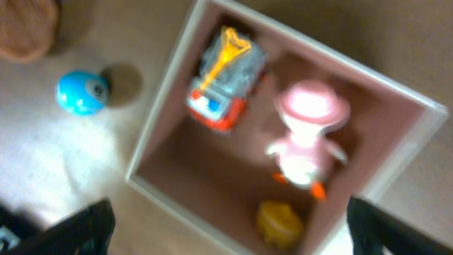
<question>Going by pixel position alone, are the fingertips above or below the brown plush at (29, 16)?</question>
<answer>Below</answer>
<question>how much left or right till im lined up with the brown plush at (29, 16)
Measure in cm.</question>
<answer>Left 24.7 cm</answer>
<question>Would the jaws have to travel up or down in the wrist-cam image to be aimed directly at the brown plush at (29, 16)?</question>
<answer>Up</answer>
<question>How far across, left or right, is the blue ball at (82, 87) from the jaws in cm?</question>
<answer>Left 17.6 cm</answer>
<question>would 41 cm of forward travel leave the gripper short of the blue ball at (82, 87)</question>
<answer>No</answer>
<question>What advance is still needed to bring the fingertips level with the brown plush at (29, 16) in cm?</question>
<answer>Approx. 24.5 cm</answer>
